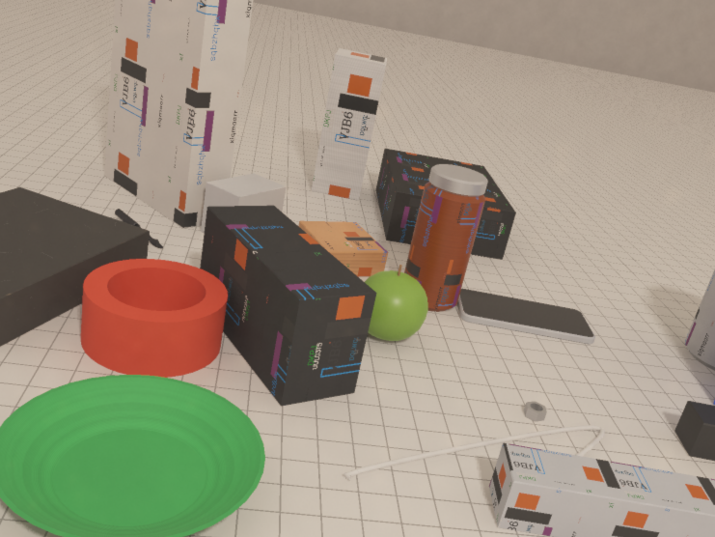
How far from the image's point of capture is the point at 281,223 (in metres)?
0.66

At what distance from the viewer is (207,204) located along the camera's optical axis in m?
0.83

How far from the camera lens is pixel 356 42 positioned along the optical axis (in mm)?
2719

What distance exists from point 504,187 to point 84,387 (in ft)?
2.97

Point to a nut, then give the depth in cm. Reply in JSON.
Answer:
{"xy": [535, 410], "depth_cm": 61.2}

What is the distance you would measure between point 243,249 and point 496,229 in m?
0.42

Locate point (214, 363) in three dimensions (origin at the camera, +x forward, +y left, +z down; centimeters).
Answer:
(60.1, 11.4, 7.6)

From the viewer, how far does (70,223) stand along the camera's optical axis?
693 mm

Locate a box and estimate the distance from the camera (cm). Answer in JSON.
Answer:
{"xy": [348, 245], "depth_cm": 80.7}

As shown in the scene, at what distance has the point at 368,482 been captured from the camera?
50.4 cm

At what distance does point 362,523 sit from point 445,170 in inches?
14.87

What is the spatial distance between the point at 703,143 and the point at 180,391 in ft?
6.58

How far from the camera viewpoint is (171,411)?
1.685ft

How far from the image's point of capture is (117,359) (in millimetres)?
561

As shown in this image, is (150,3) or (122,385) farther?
(150,3)

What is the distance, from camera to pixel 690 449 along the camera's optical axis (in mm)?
608

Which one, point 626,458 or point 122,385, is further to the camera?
point 626,458

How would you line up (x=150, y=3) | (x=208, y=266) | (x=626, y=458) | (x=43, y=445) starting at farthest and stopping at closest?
1. (x=150, y=3)
2. (x=208, y=266)
3. (x=626, y=458)
4. (x=43, y=445)

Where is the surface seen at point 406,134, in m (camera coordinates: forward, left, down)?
(1.498, -0.098, -0.266)
